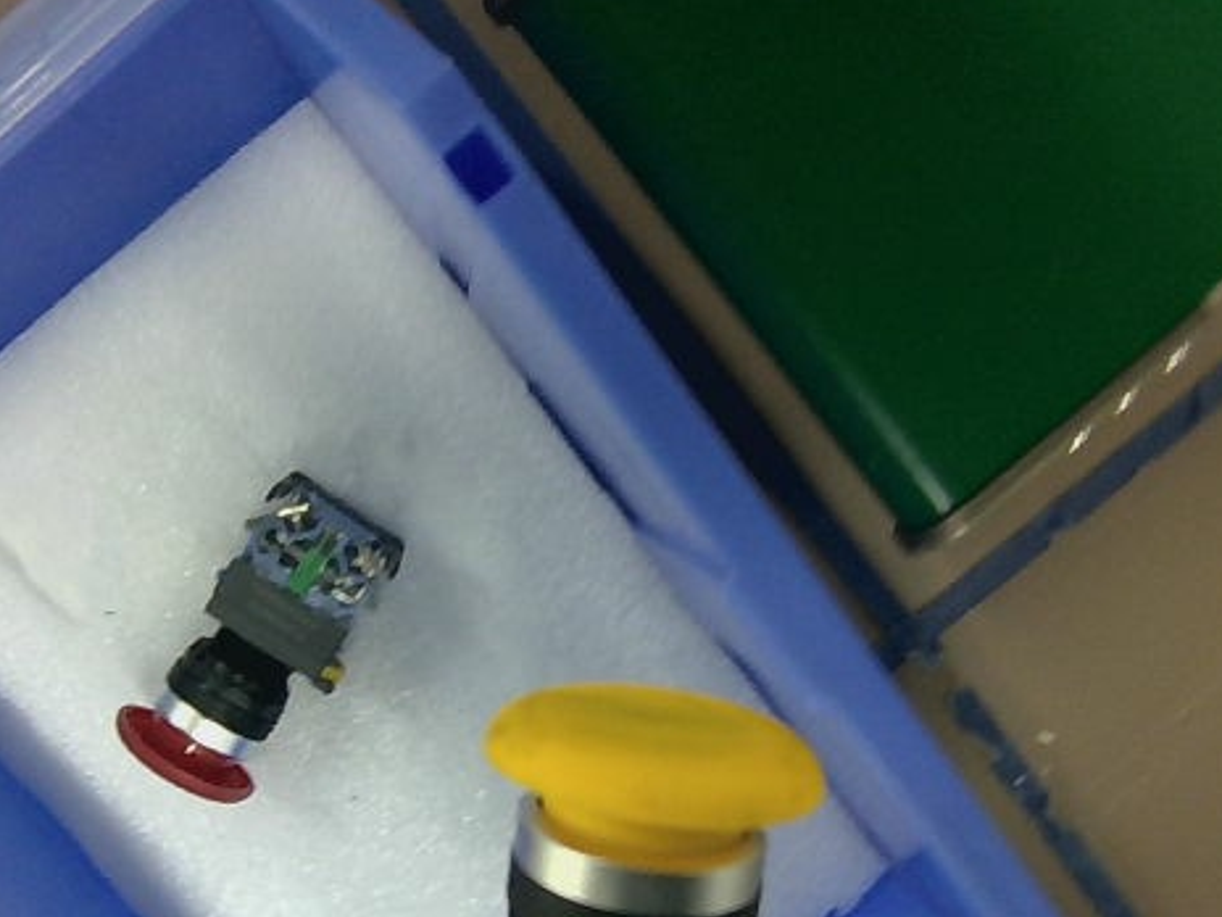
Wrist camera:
The yellow-capped button at (649,776), length end to end in centimetres? Round it. Answer in a sentence.
=> I'd guess 4 centimeters.
Which has more distance from the camera: the foam at (35,544) or the yellow-capped button at (649,776)? Tell me briefly.
=> Farther: the foam
